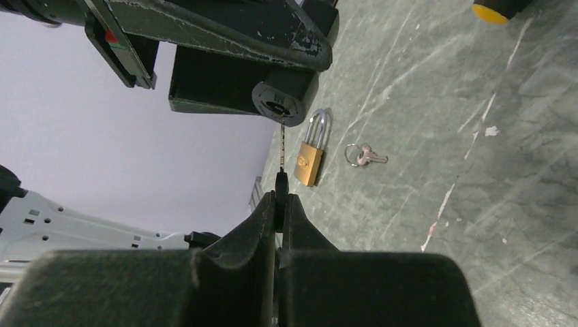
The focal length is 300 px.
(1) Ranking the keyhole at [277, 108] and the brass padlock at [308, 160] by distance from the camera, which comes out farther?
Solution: the brass padlock
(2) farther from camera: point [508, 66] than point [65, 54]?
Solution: no
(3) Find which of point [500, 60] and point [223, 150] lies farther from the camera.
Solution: point [223, 150]
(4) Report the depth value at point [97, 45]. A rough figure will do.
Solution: 117 millimeters
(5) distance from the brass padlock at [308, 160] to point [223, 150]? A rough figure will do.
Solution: 345 millimeters
